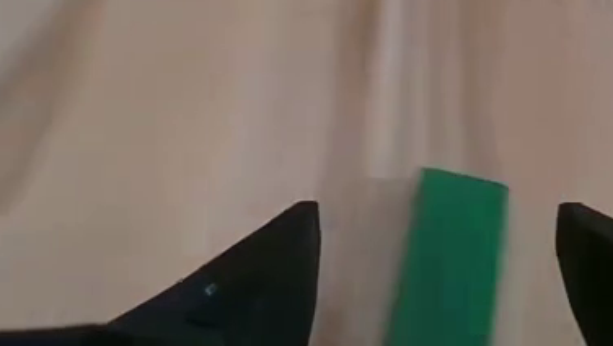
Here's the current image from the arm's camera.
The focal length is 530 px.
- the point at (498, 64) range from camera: 0.17 meters.
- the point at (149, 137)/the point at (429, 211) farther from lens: The point at (149, 137).
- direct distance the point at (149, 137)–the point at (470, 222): 0.10 meters.
